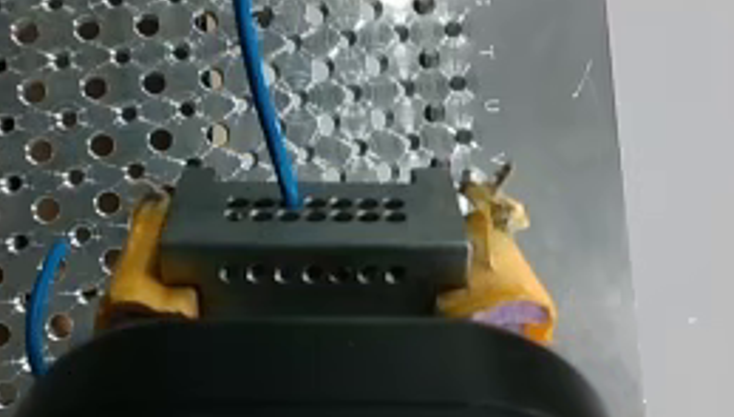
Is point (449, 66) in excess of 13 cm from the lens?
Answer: yes
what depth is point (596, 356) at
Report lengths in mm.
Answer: 339 mm
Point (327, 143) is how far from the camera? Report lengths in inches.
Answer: 12.2 in
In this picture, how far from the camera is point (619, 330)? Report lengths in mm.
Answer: 341 mm
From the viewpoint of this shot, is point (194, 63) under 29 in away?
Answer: yes
